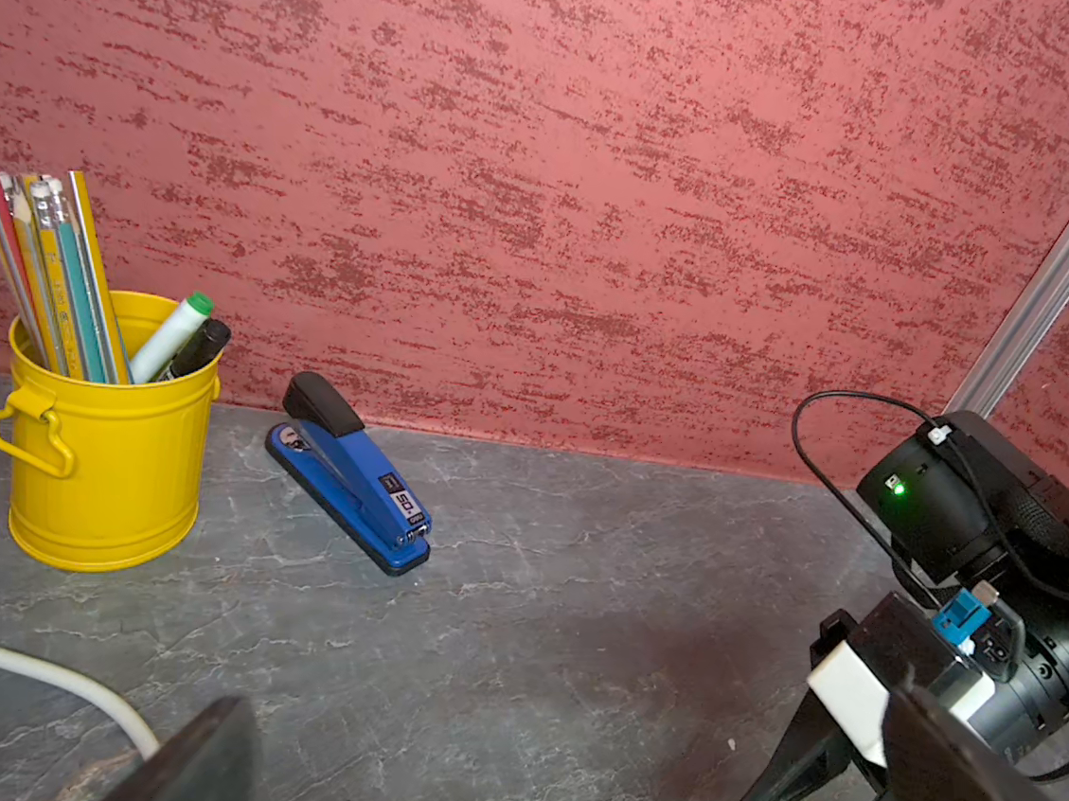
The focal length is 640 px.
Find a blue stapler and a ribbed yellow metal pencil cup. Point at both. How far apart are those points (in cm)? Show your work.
Blue stapler: pixel (325, 451), depth ≈ 44.2 cm
Ribbed yellow metal pencil cup: pixel (104, 447), depth ≈ 31.7 cm
Difference in the image plane ≈ 6.4 cm
Depth difference = 44.2 - 31.7 = 12.5 cm
Total distance = sqrt(difference in the image plane^2 + depth difference^2) = sqrt(6.4^2 + 12.5^2) = 14.0 cm
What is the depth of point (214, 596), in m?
0.36
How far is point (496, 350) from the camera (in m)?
0.58
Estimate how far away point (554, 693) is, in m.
0.40
